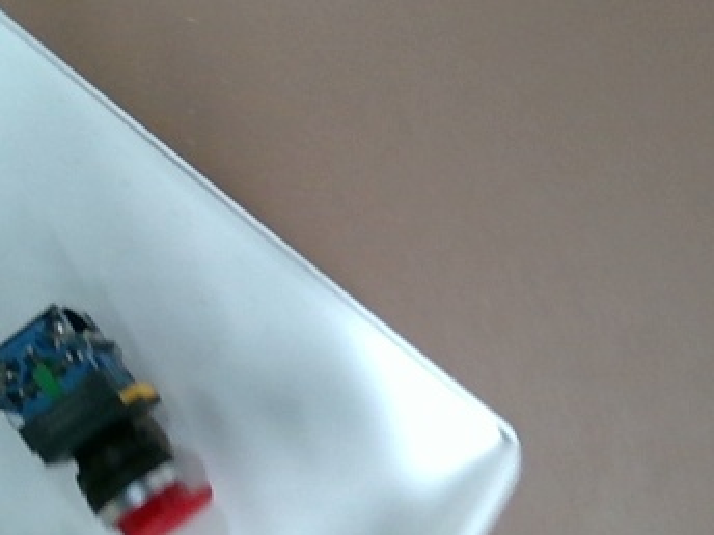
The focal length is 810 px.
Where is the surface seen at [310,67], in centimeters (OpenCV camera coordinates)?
(-2.4, -9.9, 41.4)

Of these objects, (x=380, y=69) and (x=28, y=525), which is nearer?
(x=28, y=525)

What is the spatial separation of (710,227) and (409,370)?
20.2 cm

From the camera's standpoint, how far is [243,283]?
0.897 ft

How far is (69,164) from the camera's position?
27.8cm

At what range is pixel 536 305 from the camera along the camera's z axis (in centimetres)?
40.0

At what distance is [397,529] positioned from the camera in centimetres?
27.1

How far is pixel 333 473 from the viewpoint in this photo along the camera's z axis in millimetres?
270

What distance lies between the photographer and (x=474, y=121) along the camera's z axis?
40.9 cm

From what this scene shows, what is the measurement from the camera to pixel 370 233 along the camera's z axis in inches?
15.97

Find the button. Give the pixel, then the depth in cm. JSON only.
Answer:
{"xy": [81, 419], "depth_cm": 23.4}

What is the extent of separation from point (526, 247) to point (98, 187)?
213 millimetres

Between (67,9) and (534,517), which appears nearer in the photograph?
(534,517)

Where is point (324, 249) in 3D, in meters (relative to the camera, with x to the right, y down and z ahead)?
(-0.017, -0.008, 0.405)

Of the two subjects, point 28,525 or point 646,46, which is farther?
point 646,46

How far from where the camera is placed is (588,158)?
1.330 feet

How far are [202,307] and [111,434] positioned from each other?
5.6 centimetres

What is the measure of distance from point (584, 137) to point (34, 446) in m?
0.293
